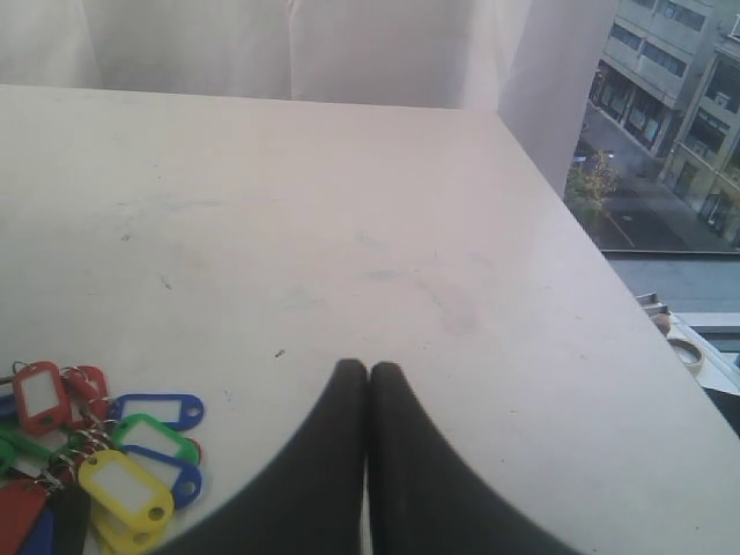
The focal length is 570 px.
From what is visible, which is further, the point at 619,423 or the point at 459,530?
the point at 619,423

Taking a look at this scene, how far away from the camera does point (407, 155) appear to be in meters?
0.60

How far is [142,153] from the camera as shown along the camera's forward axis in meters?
0.55

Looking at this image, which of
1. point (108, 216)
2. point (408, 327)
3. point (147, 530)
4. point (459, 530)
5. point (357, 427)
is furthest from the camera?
point (108, 216)

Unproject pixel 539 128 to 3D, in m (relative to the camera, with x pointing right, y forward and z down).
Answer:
(0.253, 0.847, -0.184)

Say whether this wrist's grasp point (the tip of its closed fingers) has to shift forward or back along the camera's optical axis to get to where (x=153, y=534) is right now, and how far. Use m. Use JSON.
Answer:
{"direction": "forward", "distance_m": 0.129}

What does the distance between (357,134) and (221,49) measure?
0.24 metres

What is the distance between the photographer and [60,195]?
0.47m

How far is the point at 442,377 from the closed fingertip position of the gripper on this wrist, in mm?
231

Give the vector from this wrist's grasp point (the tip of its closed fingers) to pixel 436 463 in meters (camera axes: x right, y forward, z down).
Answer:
(0.010, -0.040, -0.003)

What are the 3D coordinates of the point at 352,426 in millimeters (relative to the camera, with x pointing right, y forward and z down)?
(-3, 90, 27)

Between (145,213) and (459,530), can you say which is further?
(145,213)

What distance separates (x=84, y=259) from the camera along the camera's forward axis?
408 millimetres

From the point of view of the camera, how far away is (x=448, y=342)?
0.37 metres

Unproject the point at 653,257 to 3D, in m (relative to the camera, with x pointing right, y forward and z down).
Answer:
(0.893, 1.799, 0.012)

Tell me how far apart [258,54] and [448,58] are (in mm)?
256

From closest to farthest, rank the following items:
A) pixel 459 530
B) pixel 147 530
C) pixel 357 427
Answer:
pixel 459 530 < pixel 357 427 < pixel 147 530

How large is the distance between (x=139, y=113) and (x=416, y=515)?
64.5cm

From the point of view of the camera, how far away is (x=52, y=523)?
0.23 m

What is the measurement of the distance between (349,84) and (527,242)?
408mm

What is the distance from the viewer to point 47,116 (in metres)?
0.60

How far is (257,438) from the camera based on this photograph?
297mm

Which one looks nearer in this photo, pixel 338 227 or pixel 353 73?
pixel 338 227

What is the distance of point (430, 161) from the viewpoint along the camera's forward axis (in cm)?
59.8

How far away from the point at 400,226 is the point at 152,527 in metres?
0.30

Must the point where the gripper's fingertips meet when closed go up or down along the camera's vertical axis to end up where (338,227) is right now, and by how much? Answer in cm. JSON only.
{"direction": "up", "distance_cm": 5.4}
